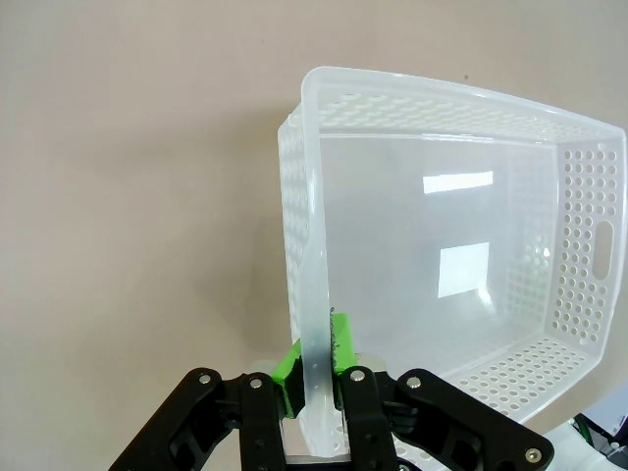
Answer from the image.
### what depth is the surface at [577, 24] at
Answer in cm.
25.1 cm

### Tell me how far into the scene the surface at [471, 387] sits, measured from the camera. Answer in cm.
25.7 cm

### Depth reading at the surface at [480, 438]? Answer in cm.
7.9 cm

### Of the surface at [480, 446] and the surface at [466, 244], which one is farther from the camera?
The surface at [466, 244]

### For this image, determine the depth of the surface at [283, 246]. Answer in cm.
24.0 cm

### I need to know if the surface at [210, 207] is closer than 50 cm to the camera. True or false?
True

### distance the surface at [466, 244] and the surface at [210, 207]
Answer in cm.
19.3 cm

